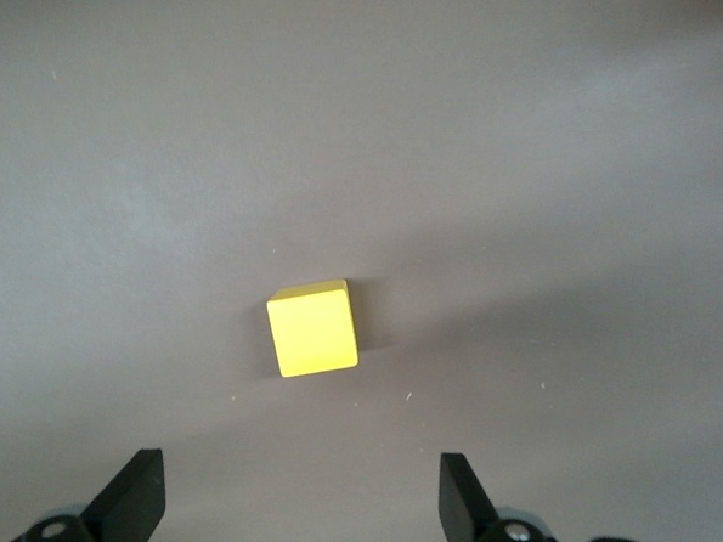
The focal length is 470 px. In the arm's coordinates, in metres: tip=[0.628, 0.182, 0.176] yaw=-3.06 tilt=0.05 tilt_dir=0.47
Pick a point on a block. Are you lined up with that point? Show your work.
Block: pixel (312, 328)
Where the gripper would land: (326, 361)
Gap right in the picture: about -0.008 m
Gap up in the picture: about 0.021 m
Picture right, in the arm's axes = (cos(yaw), sin(yaw)) = (cos(-3.06), sin(-3.06)) = (-0.997, -0.082)
Picture up, in the arm's axes = (-sin(yaw), cos(yaw)) = (0.082, -0.997)
Move = gap right * picture right + gap up * picture up = -0.008 * (-0.997, -0.082) + 0.021 * (0.082, -0.997) = (0.010, -0.020) m
New position = tip + move = (0.628, 0.182) + (0.010, -0.020) = (0.638, 0.162) m
Distance to move = sqrt(0.010^2 + (-0.020)^2) = 0.022 m
Lined up (within 0.02 m)? 0.022 >= 0.02, so no
